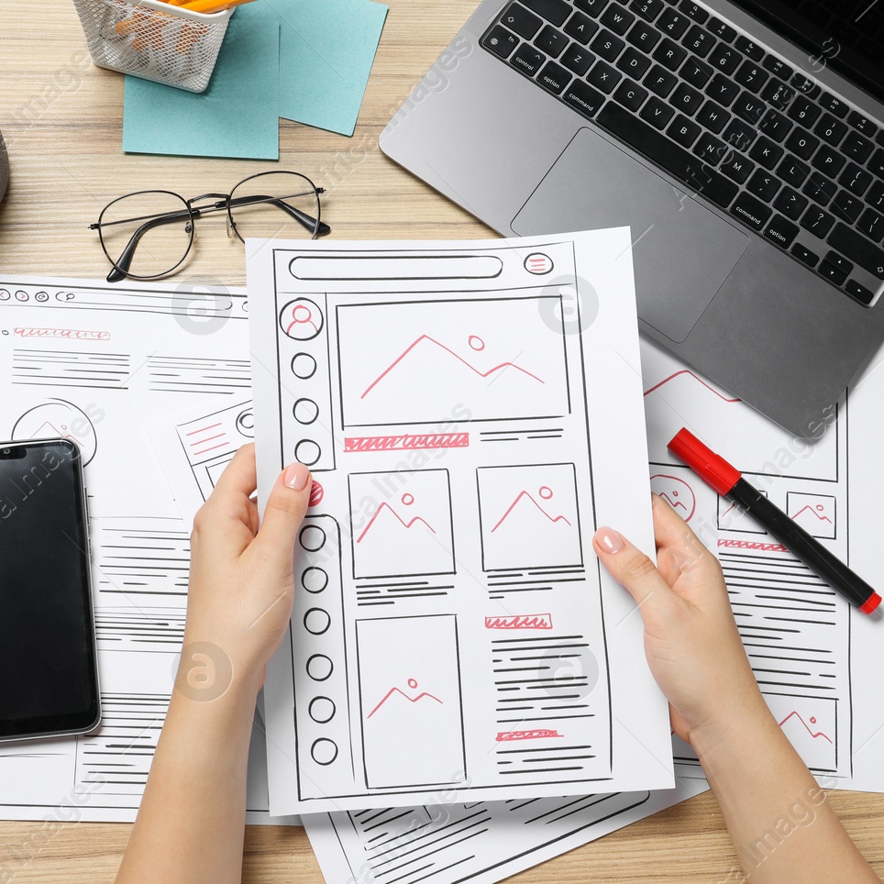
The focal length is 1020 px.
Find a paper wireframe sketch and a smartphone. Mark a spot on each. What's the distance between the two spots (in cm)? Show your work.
Paper wireframe sketch: pixel (456, 520), depth ≈ 53.7 cm
Smartphone: pixel (16, 591), depth ≈ 53.7 cm
Offset across the image ≈ 23.6 cm
Depth offset = 53.7 − 53.7 = 0.0 cm
Straight-line distance = √(offset across the image² + depth offset²) = √(23.6² + 0.0²) = 23.6 cm
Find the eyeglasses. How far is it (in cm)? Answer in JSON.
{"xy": [173, 217], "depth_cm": 57.4}
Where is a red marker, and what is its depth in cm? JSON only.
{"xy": [772, 520], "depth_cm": 57.0}
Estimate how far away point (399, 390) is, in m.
0.542
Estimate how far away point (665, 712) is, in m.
0.528
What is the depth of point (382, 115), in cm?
59.0
